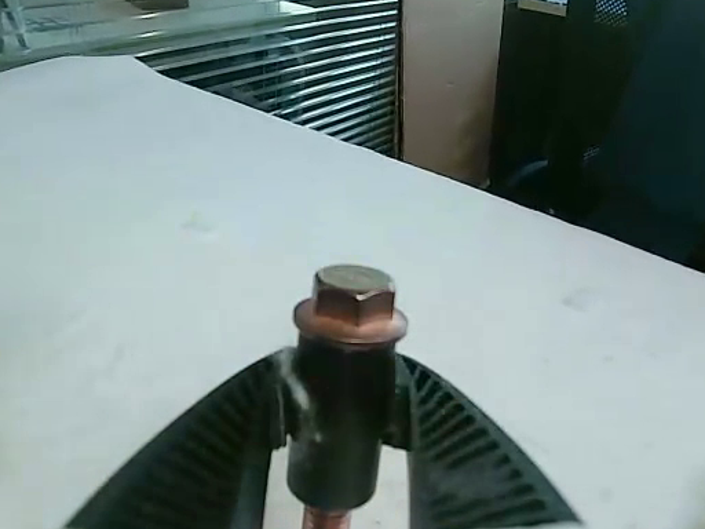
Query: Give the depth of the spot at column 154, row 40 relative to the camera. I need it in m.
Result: about 0.829 m
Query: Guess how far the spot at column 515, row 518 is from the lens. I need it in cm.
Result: about 8.6 cm
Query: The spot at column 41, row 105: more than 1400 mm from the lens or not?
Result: nope
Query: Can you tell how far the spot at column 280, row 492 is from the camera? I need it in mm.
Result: about 245 mm
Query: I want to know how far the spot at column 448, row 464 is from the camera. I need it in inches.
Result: about 3.8 in
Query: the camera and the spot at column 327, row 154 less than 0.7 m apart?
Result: yep
